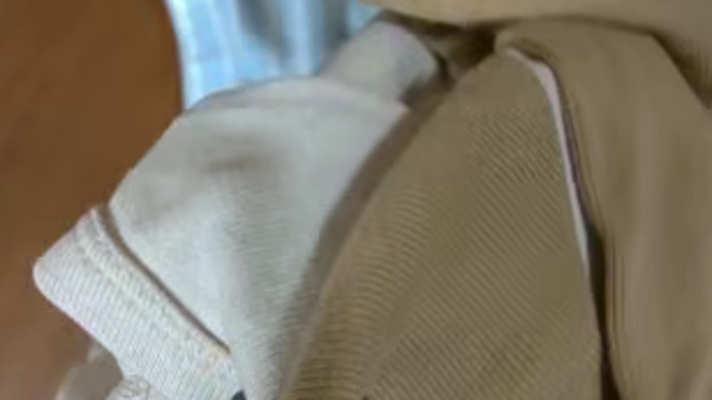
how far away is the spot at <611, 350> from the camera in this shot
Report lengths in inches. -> About 5.4 in
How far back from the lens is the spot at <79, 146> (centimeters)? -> About 21.4 cm
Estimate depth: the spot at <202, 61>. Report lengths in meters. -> About 0.199 m
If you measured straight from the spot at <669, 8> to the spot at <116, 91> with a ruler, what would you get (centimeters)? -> About 14.5 cm
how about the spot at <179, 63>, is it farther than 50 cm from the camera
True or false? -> False
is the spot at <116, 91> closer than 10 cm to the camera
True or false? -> False
